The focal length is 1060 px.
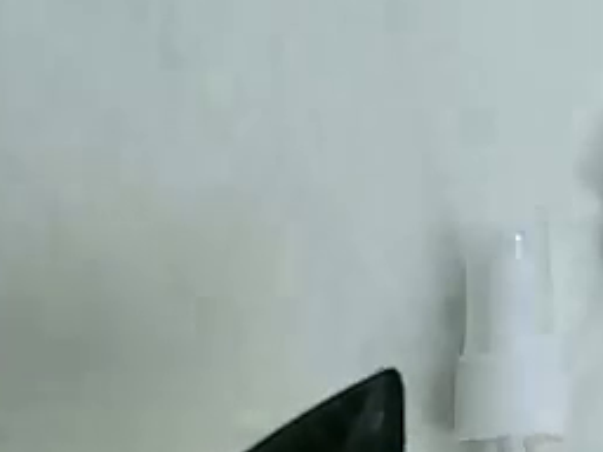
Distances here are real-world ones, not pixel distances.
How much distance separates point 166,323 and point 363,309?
0.044 m

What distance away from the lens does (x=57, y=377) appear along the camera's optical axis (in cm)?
24.1

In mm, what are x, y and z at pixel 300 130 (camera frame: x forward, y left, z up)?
(259, 0, 23)

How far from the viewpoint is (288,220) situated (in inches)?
9.95

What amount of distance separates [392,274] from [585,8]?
8.5 cm

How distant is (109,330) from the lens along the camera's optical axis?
0.244m

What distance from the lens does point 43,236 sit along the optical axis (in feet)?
0.825

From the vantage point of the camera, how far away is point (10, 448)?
0.236 m

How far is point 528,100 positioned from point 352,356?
7.8 centimetres

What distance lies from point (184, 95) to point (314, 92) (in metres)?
0.030

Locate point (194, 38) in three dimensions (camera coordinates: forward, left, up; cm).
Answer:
(26.6, 2.5, 4.4)

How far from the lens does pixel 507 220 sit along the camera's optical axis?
251 millimetres

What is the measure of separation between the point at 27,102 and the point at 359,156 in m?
0.076

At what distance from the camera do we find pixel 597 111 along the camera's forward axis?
25.8 cm

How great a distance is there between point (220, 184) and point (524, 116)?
0.075 metres

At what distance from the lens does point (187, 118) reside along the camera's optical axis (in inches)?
10.26

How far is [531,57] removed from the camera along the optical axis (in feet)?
0.860

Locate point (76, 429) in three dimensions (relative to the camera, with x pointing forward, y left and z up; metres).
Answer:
(0.237, 0.048, -0.044)
